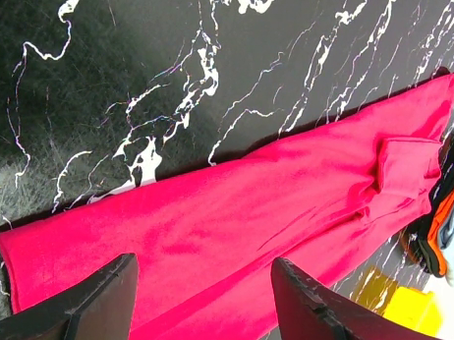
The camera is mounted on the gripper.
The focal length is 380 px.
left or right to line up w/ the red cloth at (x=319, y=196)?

Looks like right.

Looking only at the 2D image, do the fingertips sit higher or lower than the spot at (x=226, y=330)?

In the 2D image, the fingertips appear higher than the spot at (x=226, y=330).

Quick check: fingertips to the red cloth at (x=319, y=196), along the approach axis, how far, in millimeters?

183 mm ahead.

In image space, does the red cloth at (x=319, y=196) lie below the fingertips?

No.

